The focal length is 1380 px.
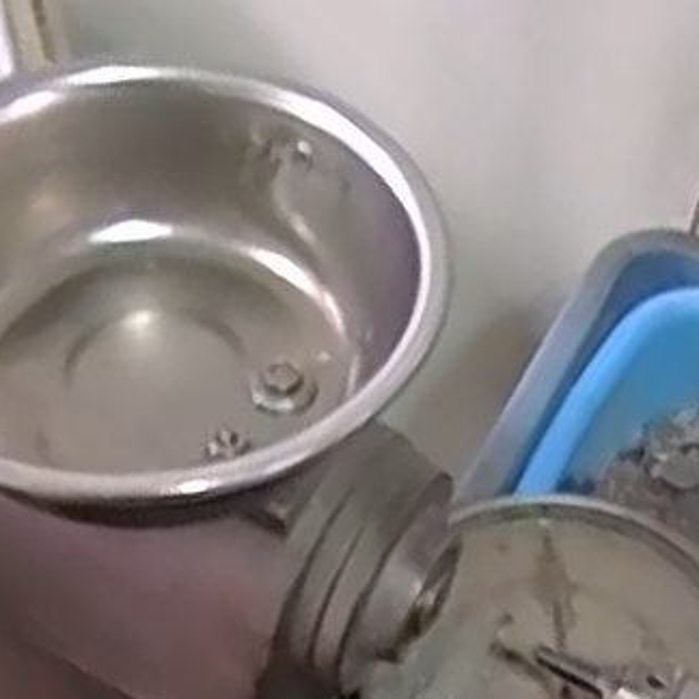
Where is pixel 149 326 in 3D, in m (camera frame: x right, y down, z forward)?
(-0.070, -0.008, 0.492)

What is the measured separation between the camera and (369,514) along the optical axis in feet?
1.461

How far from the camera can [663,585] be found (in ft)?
1.786

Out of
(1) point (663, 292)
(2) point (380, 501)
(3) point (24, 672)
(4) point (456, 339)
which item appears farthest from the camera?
(4) point (456, 339)

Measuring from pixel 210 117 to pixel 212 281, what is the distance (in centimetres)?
5.8

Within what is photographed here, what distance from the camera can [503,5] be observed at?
856 millimetres

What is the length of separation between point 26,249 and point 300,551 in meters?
0.140

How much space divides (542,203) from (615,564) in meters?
0.400

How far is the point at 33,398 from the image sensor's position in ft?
1.517

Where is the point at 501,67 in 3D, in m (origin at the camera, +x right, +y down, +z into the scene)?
(0.097, -0.179, 0.880)

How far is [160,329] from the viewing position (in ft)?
1.612

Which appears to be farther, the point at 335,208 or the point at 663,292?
the point at 663,292

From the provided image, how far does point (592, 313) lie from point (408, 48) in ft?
0.962

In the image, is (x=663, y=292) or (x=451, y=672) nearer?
(x=451, y=672)

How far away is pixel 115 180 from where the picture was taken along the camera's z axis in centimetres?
48.2

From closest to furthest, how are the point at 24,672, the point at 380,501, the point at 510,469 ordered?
the point at 380,501
the point at 24,672
the point at 510,469

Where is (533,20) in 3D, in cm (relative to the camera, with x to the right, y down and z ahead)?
(11.3, -20.2, 85.2)

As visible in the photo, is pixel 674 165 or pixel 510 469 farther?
pixel 674 165

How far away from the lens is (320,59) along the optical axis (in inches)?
37.06

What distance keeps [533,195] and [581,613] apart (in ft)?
1.387

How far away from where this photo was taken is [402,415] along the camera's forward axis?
97.6 centimetres

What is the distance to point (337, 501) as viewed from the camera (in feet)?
1.453

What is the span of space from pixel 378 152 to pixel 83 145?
0.103 metres
